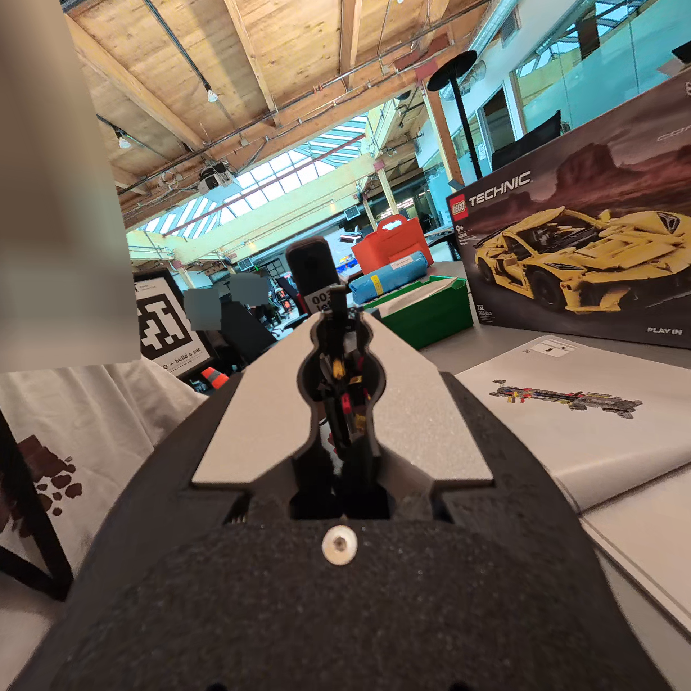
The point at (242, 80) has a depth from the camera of 3.72 meters.
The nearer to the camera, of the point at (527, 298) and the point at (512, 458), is the point at (512, 458).
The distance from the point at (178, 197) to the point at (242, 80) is 2.08 meters.
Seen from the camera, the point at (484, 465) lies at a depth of 0.07 meters.
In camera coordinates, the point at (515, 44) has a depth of 4.32 meters.
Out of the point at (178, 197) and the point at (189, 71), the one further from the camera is the point at (178, 197).
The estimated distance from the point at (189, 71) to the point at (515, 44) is 4.64 meters.
